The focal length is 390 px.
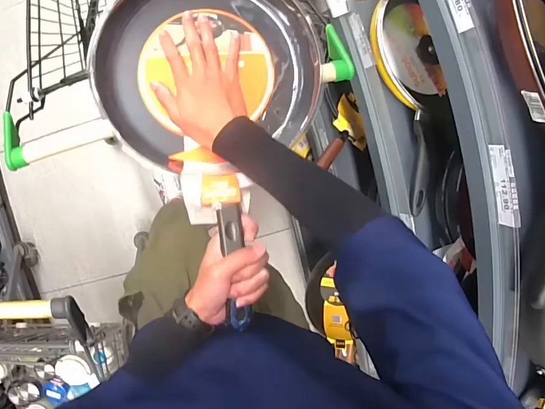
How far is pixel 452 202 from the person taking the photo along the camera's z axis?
665 mm

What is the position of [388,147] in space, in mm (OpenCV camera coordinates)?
(215, -102, 686)

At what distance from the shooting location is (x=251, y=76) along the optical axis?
500mm

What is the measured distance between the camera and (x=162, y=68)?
0.457 meters

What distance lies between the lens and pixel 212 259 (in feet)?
1.424

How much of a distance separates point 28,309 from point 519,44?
28.33 inches

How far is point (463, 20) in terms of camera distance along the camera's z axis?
38.7 cm

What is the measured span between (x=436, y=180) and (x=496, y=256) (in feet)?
1.005

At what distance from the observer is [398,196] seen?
698mm

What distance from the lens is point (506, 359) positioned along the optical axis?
0.477 meters

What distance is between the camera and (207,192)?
17.04 inches

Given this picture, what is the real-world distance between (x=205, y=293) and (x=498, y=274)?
1.253 feet

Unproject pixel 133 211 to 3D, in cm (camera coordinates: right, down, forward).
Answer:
(-53.0, 2.7, 142.1)

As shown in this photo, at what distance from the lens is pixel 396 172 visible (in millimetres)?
689

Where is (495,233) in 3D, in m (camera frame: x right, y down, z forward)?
(0.293, 0.039, 0.445)
